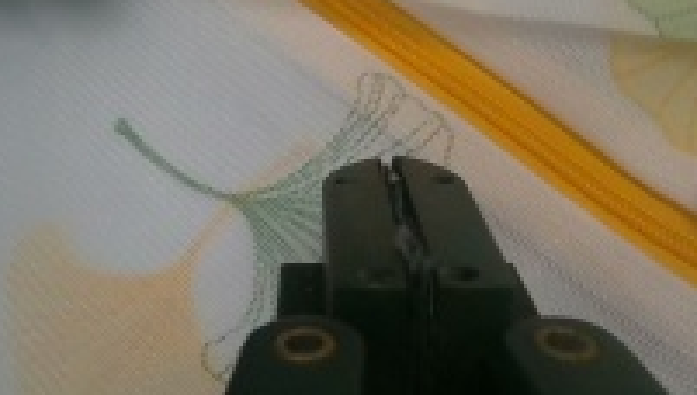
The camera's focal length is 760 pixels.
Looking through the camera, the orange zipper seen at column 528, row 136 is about 0.12 m away.
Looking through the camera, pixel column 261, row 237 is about 0.12 m away.
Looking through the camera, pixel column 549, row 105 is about 0.13 m away.
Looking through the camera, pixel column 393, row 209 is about 0.09 m away.
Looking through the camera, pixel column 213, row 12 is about 0.14 m away.
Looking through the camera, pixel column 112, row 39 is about 0.15 m away.
